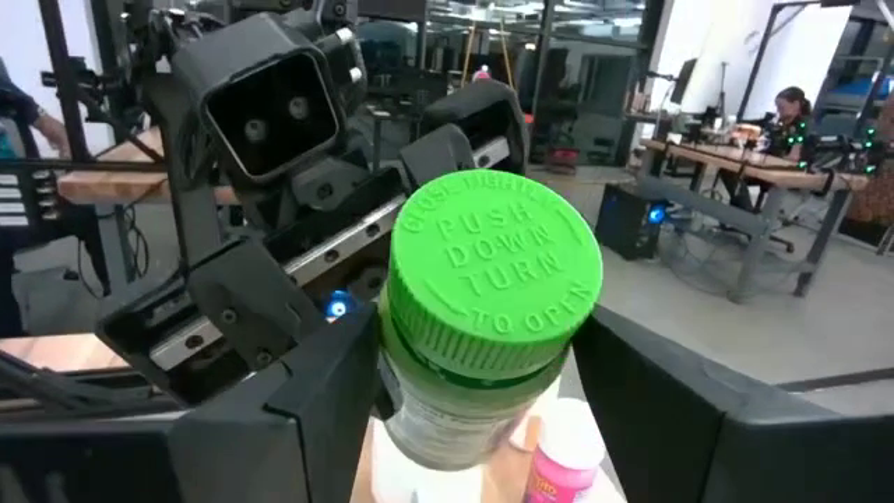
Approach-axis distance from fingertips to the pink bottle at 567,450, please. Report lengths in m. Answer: Roughly 0.101 meters.
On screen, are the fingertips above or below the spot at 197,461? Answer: Above.
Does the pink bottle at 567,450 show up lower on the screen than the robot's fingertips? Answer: Yes.
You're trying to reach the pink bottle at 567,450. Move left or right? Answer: Right.
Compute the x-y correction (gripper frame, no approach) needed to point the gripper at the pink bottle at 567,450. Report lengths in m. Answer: 0.057 meters right, 0.136 meters down.
